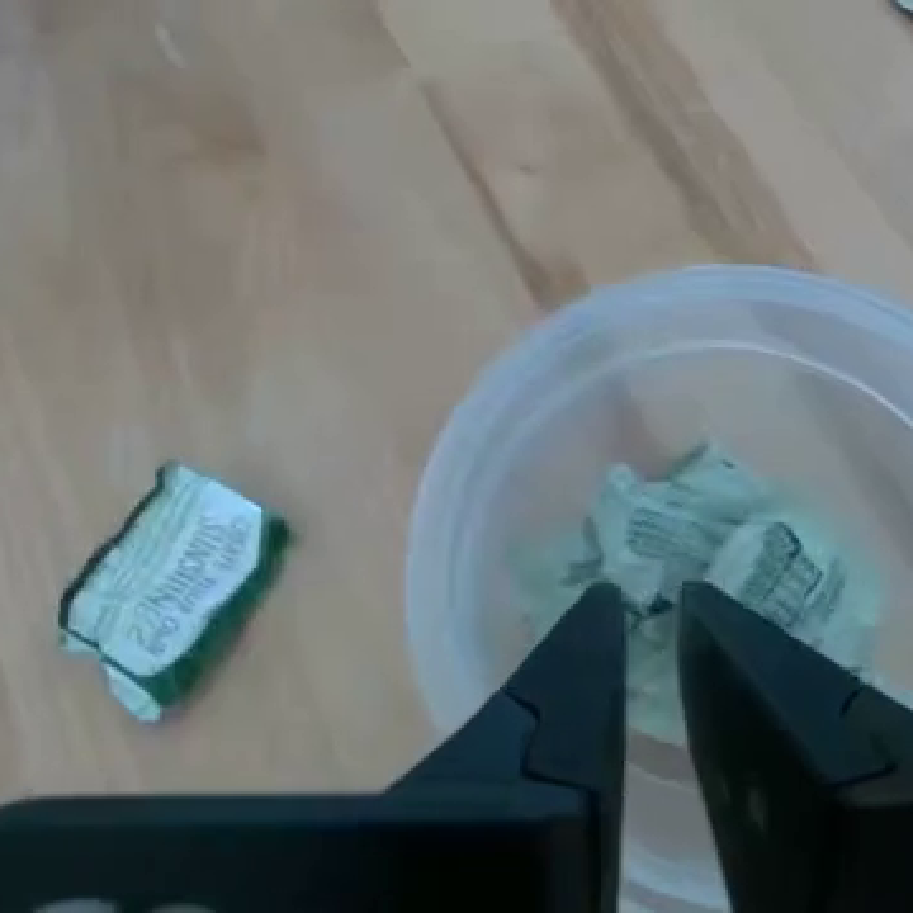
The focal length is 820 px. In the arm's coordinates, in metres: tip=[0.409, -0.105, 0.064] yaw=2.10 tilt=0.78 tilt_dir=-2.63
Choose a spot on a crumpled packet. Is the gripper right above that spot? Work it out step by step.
Crumpled packet: pixel (693, 538)
Spot straight below the gripper: (614, 690)
Offset right in the picture ≈ 0.014 m
Offset up in the picture ≈ 0.023 m
Picture right, in the arm's axes = (cos(yaw), sin(yaw)) = (cos(2.10), sin(2.10)) = (-0.505, 0.863)
Picture up, in the arm's axes = (-sin(yaw), cos(yaw)) = (-0.863, -0.505)
Move = offset right × picture right + offset up × picture up = 0.014 × (-0.505, 0.863) + 0.023 × (-0.863, -0.505) = (-0.027, 0.000) m
Target = tip + move = (0.409, -0.105) + (-0.027, 0.000) = (0.382, -0.105) m
Distance to move = √((-0.027)² + 0.000²) = 0.027 m
Lined up (within 0.02 m)? 0.027 ≥ 0.02, so no
